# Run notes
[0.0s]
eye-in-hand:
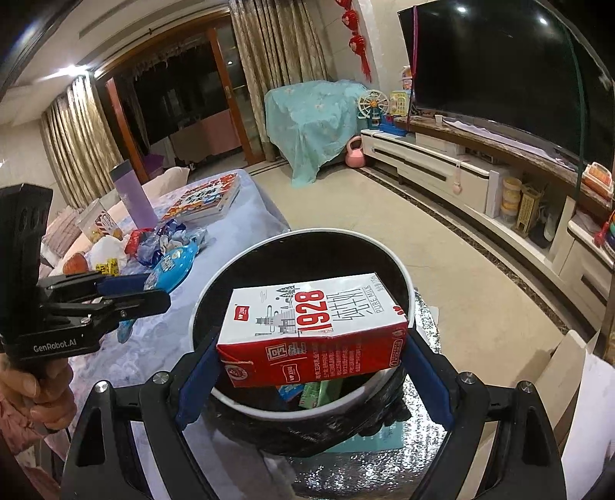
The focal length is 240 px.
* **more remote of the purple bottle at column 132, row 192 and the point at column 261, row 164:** The point at column 261, row 164.
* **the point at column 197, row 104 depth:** 2.64m.
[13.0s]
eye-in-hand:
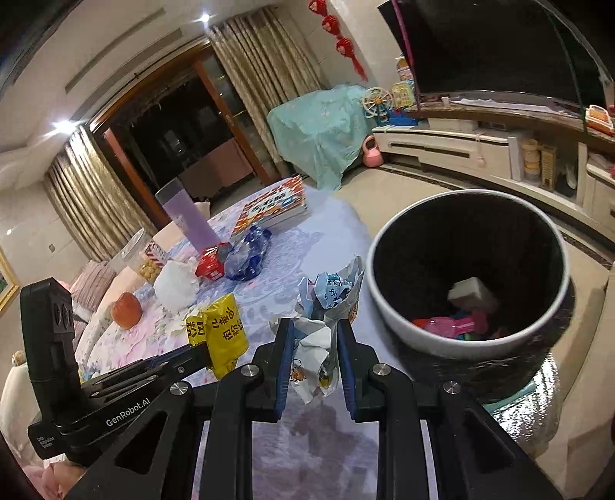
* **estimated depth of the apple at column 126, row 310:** 0.44m.
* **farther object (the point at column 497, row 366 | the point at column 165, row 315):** The point at column 165, row 315.
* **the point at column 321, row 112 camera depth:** 1.72m.
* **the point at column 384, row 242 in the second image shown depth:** 0.24m.
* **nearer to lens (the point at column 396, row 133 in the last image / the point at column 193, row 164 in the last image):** The point at column 396, row 133 in the last image.
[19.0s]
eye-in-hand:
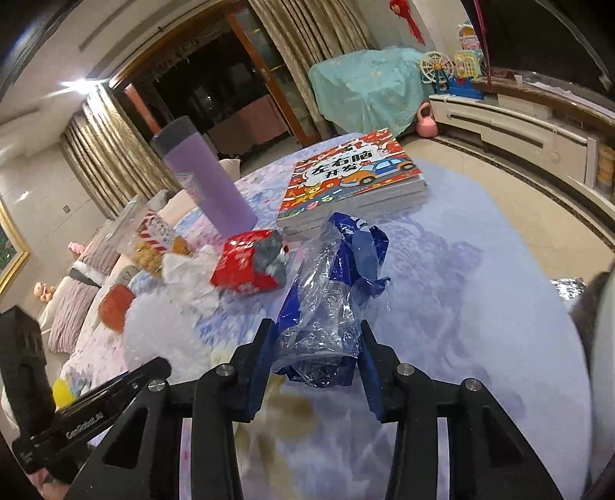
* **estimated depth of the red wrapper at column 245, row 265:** 0.20m.
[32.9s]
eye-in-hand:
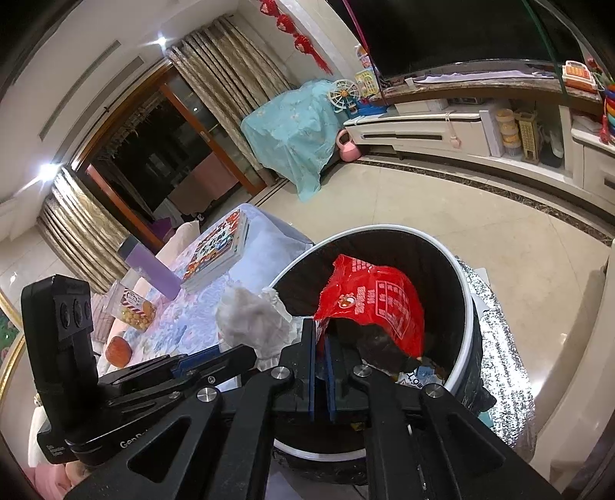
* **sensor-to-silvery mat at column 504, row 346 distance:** 0.29m.
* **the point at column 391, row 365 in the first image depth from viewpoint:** 0.10m.
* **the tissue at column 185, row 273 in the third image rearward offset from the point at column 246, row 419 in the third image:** 0.17m.
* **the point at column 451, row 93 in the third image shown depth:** 1.03m.
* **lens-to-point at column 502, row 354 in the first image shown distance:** 0.51m.
